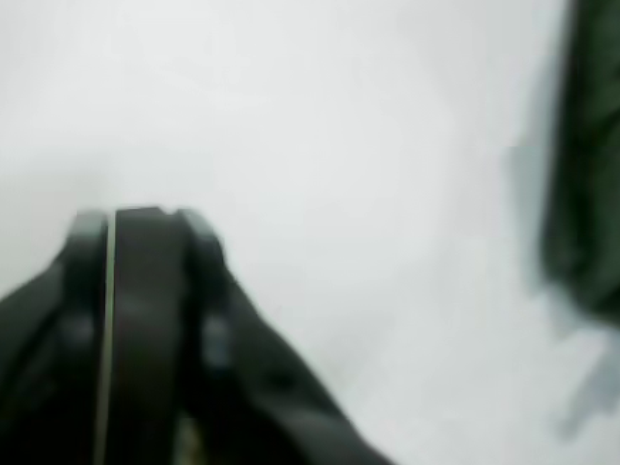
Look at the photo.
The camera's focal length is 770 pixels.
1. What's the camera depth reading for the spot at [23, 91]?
Roughly 155 mm
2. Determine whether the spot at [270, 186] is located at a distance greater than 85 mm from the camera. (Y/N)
Y
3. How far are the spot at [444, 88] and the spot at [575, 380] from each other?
Roughly 106 mm
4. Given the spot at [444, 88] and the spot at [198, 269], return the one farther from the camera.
The spot at [444, 88]
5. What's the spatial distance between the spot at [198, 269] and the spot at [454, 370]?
Roughly 149 mm
